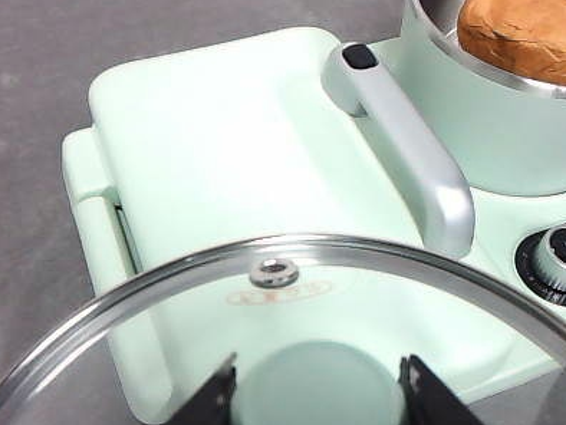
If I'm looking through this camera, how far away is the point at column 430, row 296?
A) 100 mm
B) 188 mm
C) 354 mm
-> B) 188 mm
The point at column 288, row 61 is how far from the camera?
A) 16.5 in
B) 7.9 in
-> A) 16.5 in
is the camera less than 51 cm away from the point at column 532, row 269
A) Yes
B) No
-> A) Yes
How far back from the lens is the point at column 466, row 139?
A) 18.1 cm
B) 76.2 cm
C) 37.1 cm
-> C) 37.1 cm
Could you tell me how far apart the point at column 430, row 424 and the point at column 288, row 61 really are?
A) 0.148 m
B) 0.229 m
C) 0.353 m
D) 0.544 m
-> C) 0.353 m
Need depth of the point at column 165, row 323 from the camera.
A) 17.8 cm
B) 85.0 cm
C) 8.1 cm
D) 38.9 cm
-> A) 17.8 cm
